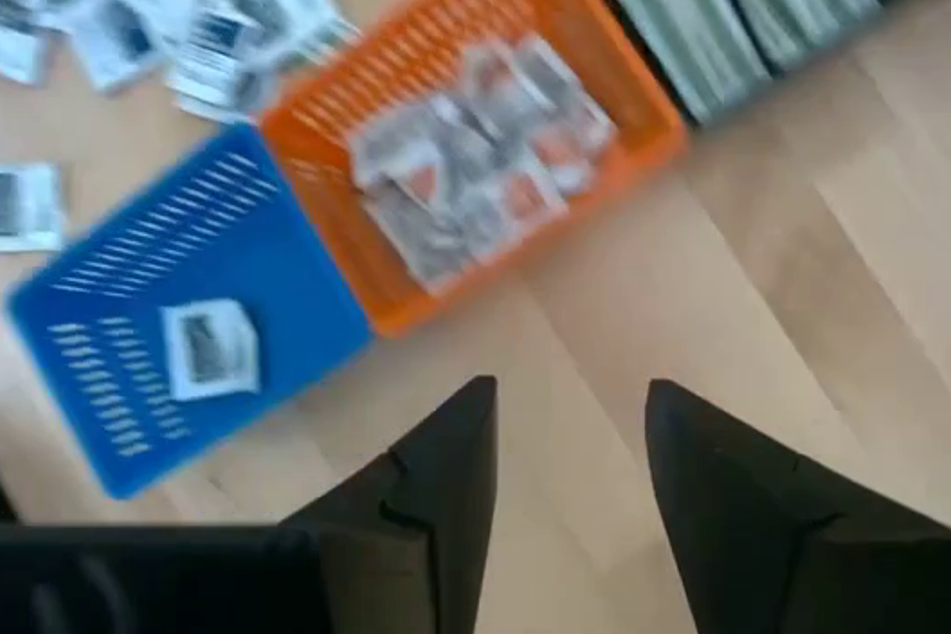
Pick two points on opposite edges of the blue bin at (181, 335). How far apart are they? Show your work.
Real span: about 11.3 cm
Edge pixels: (118, 209), (250, 422)
Span in the image = sqrt((250 - 118)^2 + (422 - 209)^2) = 251 px
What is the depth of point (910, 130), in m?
0.266
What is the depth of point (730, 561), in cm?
8.3
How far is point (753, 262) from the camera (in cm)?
27.8
